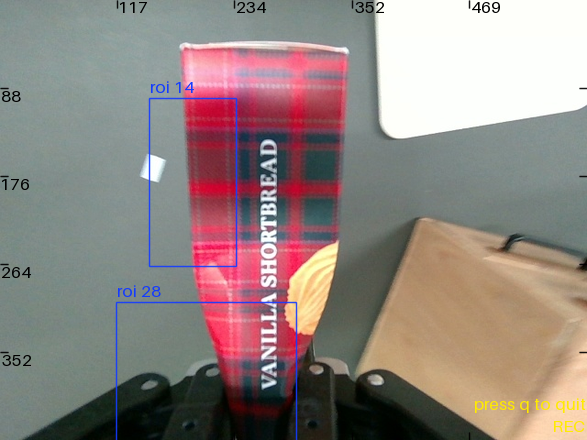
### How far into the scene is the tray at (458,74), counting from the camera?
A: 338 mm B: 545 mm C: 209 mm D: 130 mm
B

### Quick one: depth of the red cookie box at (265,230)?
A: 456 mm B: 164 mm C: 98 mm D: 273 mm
C

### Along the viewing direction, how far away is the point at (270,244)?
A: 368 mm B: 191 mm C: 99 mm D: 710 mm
C

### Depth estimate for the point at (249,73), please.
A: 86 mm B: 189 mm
A

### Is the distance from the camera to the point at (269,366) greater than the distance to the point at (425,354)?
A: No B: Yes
A

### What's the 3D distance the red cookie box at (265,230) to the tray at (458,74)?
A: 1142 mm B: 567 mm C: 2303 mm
B

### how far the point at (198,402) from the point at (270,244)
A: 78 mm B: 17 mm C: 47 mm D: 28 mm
C

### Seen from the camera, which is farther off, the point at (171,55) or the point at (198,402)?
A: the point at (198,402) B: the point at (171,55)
B

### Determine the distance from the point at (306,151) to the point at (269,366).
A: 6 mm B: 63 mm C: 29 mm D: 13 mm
B

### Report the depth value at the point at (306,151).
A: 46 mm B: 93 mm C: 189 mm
B

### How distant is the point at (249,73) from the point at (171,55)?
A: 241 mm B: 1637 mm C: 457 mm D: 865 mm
C

